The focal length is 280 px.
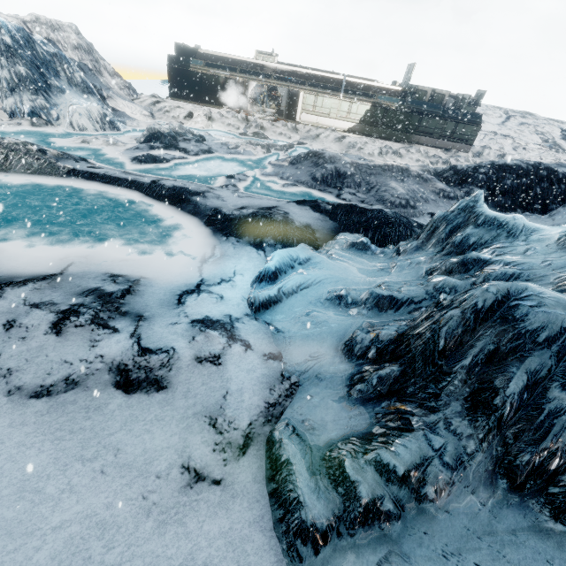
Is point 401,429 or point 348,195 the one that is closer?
point 401,429

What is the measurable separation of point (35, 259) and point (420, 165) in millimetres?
22377

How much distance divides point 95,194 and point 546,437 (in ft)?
49.0

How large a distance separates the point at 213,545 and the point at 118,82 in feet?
114

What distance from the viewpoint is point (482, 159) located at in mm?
29891

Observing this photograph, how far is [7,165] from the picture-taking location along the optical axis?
39.4ft

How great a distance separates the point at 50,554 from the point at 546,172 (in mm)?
28721

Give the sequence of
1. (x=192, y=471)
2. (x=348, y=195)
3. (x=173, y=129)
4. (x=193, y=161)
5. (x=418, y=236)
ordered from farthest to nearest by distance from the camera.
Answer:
1. (x=173, y=129)
2. (x=193, y=161)
3. (x=348, y=195)
4. (x=418, y=236)
5. (x=192, y=471)

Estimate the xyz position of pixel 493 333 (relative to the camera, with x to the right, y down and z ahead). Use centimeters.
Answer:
(263, 64, 355)

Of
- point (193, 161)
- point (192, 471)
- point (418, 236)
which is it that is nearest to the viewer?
point (192, 471)

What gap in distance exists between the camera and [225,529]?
3791 mm

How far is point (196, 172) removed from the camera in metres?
16.4

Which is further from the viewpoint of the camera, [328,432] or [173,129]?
[173,129]

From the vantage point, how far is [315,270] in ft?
26.7

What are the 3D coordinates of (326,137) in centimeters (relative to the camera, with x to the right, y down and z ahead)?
(421, -1399, 2722)

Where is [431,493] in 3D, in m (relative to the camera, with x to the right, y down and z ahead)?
(1.68, 2.40, 3.22)

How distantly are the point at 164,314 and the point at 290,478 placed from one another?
14.4 ft

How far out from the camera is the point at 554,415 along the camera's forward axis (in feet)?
9.77

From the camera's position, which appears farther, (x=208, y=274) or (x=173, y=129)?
(x=173, y=129)

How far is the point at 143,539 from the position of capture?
3.60m

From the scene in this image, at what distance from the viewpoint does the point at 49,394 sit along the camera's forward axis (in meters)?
4.75

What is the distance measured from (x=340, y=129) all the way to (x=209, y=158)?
17.9m

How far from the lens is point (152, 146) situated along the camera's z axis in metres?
17.7
